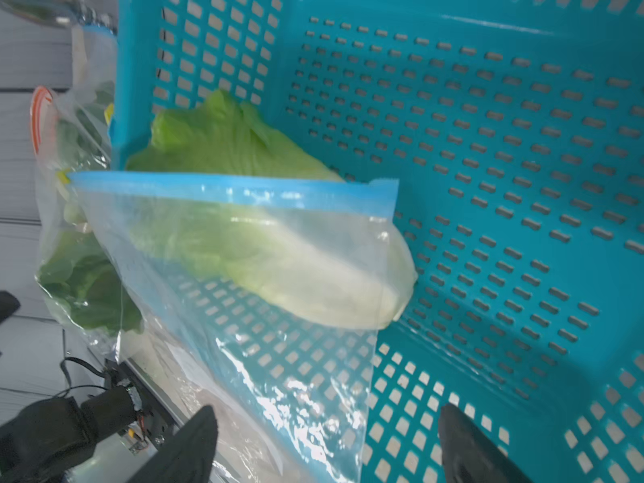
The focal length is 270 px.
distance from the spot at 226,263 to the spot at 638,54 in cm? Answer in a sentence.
It's about 22.7 cm.

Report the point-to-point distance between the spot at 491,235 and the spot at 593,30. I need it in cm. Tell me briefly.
Best guess: 10.3 cm.

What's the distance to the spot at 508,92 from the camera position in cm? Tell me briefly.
Approximately 15.5 cm.

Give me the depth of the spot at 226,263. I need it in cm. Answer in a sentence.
The camera is 16.1 cm from the spot at 226,263.

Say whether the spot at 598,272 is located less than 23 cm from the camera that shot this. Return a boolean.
True

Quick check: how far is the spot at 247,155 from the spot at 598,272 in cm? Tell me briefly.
Somewhere around 20.4 cm.

